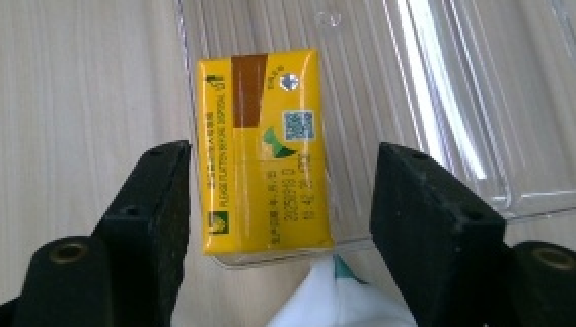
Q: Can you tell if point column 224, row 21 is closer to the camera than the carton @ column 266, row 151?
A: no
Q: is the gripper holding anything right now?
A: No, the jaws are open and nothing is gripped between them.
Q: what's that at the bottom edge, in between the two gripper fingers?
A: It's something white and smooth with a small green patch, only partly in view.
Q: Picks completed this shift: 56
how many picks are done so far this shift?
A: 56 picks
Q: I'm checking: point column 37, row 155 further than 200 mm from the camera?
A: yes
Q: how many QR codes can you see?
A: Just one.
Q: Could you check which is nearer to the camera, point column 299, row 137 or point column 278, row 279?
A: point column 299, row 137
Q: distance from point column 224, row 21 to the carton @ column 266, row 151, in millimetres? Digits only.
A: 156
